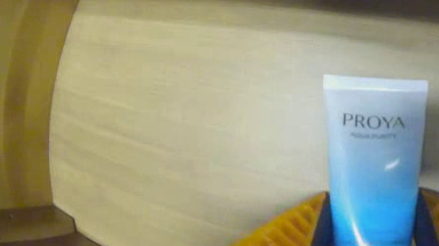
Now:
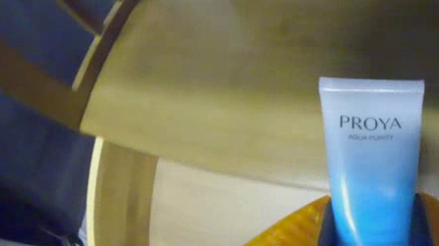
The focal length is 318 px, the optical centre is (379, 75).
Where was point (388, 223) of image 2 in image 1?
moved
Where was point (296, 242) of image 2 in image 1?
on the gripper
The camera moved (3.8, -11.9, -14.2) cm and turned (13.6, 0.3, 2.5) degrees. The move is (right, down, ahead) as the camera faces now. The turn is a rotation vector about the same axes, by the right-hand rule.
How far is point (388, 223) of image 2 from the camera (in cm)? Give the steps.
In image 1: it moved, so can't triangulate
Depth by eye ≈ 11.7 cm
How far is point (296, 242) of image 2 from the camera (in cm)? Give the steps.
In image 1: it moves with the camera, so can't triangulate
Depth by eye ≈ 9.5 cm
